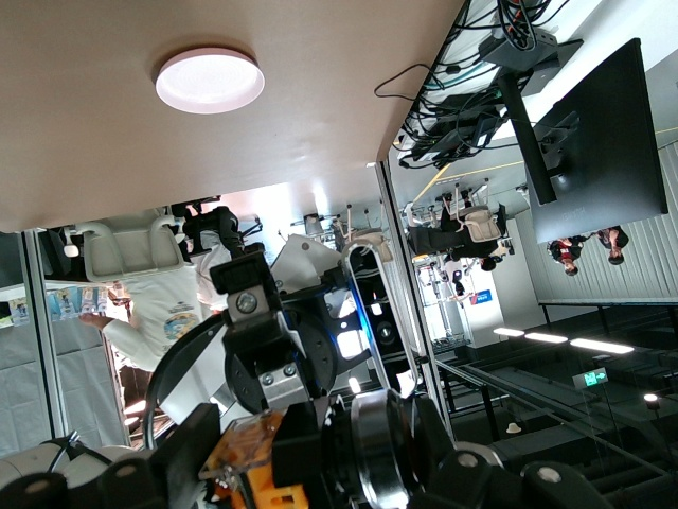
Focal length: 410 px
Operator: Given 30 cm, is the spot at (245, 266) nearer the camera than that?
Robot: yes
Operator: how far the spot at (444, 160) from the spot at (375, 261)
(in cm)
Robot: 113.8
Operator: Depth to the spot at (186, 34), please. (in cm)
Robot: 58.7
Operator: Give me the range from the camera to the spot at (444, 160). (in cm)
Robot: 131.4
Operator: Which one is deeper in the image, the spot at (375, 261) or the spot at (326, 112)?
Robot: spot at (326, 112)
